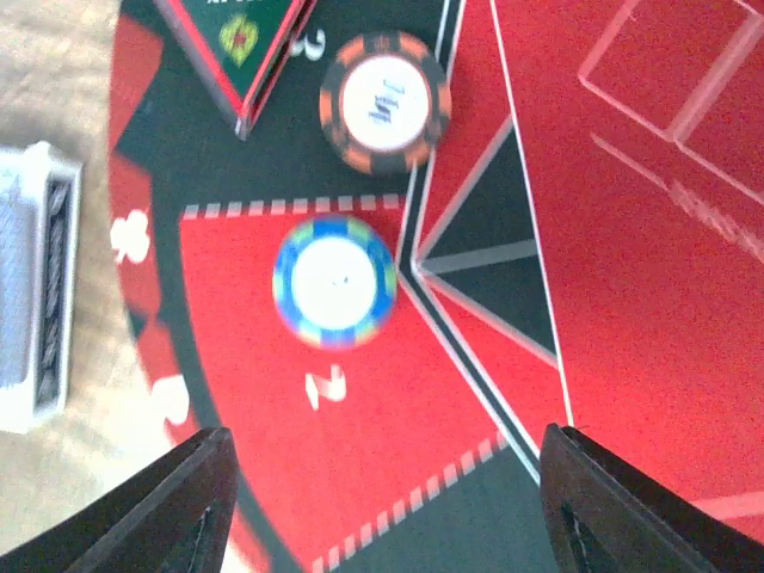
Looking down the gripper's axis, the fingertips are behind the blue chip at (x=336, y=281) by 63 mm.
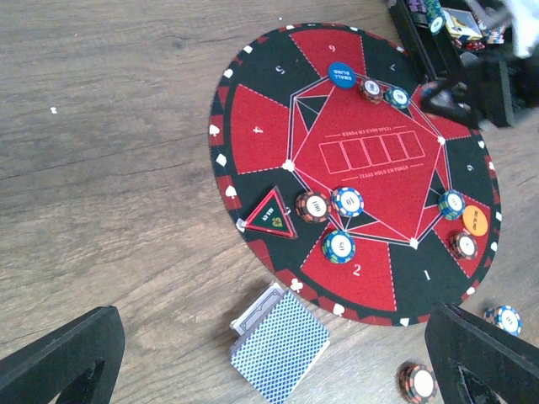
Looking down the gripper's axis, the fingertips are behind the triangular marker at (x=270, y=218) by 279 mm.
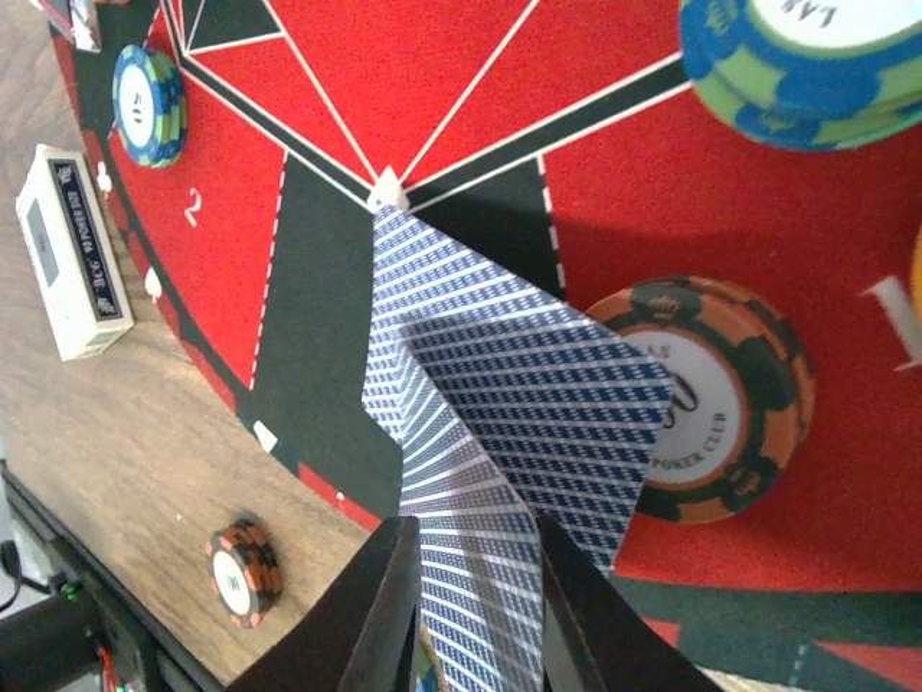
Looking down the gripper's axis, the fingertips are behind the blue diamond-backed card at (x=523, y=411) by 20 mm.
